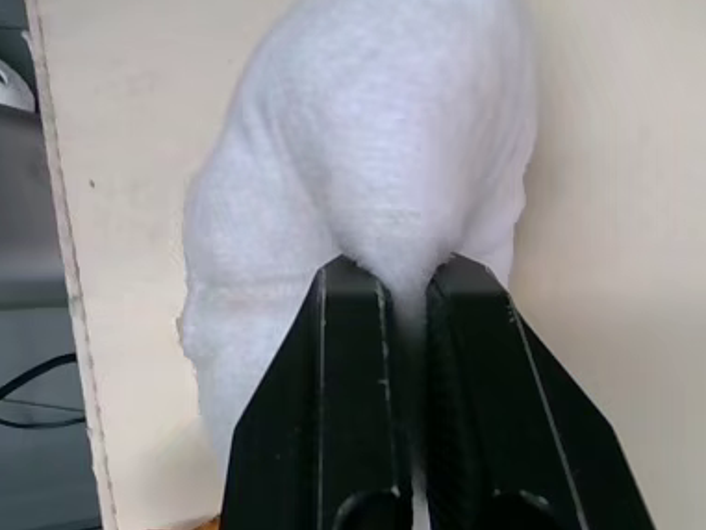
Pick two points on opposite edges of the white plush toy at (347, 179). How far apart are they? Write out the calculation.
Real span: about 6.2 cm
Edge pixels: (187, 280), (531, 65)
Span in pixels = sqrt((531 - 187)^2 + (280 - 65)^2) = 406 px
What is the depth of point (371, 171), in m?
0.09
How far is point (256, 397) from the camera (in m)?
0.07
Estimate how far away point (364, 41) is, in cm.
9.3
